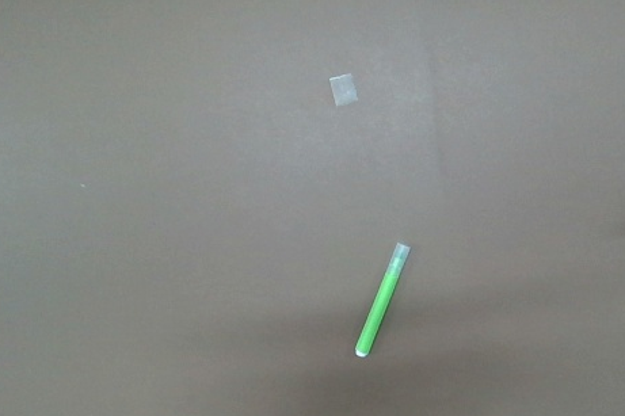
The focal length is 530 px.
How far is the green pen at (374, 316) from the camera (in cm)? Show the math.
Physical span ~ 13.4 cm
Endpoints: (359, 356), (404, 244)
Span in pixels = sqrt((404 - 359)**2 + (356 - 244)**2) = 121 px
Depth = focal length * physical span / span in pixels = 530 * 13.4 / 121 = 58.7 cm
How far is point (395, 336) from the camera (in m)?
0.585
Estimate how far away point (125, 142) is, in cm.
56.4
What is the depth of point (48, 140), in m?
0.565
